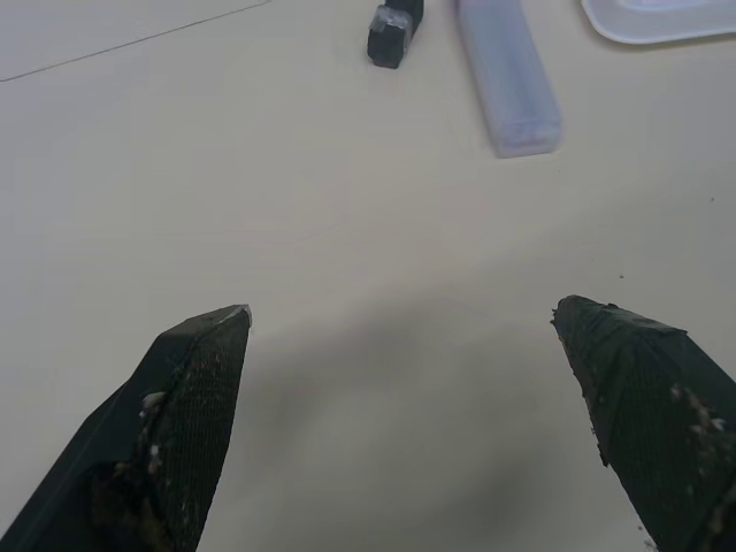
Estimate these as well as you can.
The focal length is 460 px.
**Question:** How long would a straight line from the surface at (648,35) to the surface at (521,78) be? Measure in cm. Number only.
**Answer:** 6.0

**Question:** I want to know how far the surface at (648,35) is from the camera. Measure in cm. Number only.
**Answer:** 19.9

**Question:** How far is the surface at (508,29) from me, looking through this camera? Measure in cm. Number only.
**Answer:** 21.2

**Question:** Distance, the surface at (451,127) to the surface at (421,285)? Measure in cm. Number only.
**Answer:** 7.7

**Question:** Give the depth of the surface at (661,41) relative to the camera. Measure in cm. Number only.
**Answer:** 19.8

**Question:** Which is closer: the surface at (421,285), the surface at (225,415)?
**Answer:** surface at (225,415)

